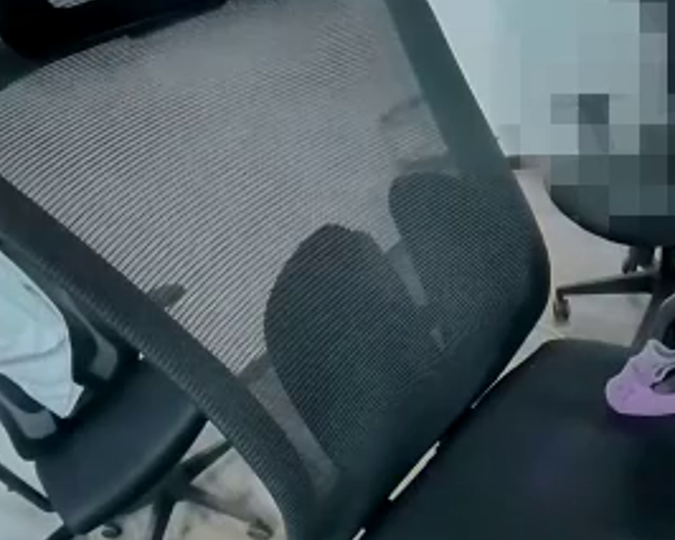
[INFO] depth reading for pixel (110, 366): 99.1 cm
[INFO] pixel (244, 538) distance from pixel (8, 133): 109.1 cm
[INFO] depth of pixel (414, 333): 36.9 cm
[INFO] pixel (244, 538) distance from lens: 87.9 cm
